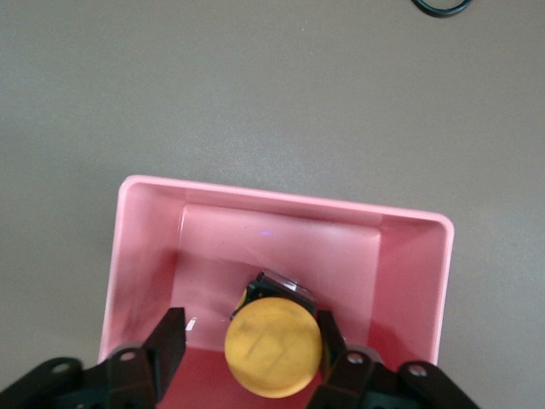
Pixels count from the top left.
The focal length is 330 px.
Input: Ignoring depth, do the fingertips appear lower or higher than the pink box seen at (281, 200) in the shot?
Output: Lower
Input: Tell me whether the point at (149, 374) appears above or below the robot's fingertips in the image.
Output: Below
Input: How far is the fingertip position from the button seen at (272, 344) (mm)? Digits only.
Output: 39
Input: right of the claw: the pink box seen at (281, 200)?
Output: Yes
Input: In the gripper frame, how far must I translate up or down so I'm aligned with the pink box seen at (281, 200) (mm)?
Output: up by 63
